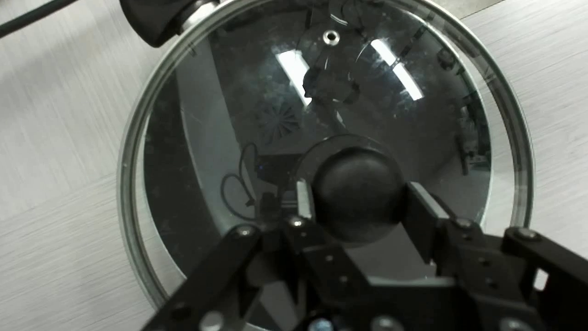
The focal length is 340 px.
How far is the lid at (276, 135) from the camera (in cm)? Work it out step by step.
Actual span ≈ 25.0 cm
Edge pixels: (120, 169), (509, 86)
Span in pixels = √((509 - 120)² + (169 - 86)²) = 398 px
Distance from the camera = focal length · actual span / span in pixels = 340 · 25.0 / 398 = 21.4 cm
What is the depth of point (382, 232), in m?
0.161
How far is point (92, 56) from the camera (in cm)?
34.1
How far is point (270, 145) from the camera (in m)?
0.210
